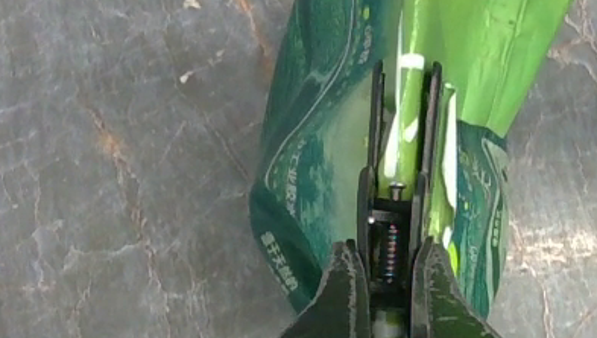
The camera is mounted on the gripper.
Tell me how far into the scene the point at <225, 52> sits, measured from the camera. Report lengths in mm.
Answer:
approx. 395 millimeters
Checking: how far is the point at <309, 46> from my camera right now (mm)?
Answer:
approx. 261 millimeters
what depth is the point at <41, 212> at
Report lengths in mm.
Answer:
approx. 394 millimeters
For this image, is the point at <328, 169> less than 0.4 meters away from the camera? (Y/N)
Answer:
Y
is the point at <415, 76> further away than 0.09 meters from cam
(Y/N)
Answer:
Y
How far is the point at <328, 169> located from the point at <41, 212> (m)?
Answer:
approx. 0.242 meters
